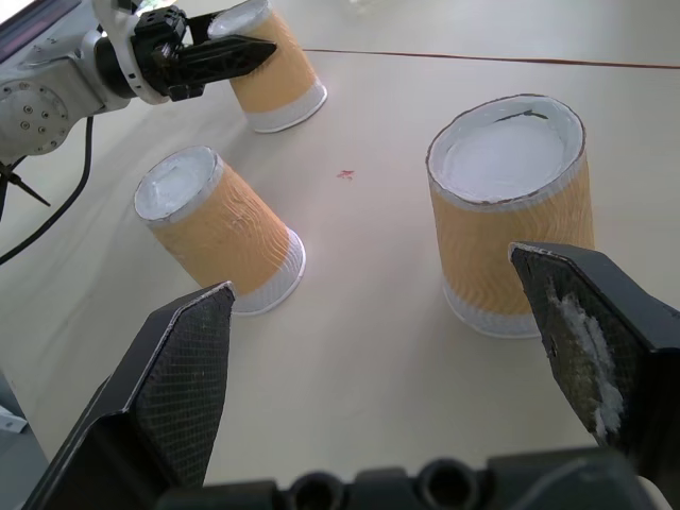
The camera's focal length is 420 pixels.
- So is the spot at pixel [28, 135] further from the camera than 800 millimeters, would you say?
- No.
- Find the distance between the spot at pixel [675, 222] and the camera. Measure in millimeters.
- Somewhere near 199 millimeters.
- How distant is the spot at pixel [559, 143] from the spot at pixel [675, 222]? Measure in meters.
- About 0.11 meters.
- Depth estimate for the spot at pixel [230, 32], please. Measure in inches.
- 12 inches or so.
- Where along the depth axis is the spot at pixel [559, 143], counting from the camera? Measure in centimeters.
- Roughly 14 centimeters from the viewpoint.
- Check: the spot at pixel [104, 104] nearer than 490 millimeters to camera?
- Yes.
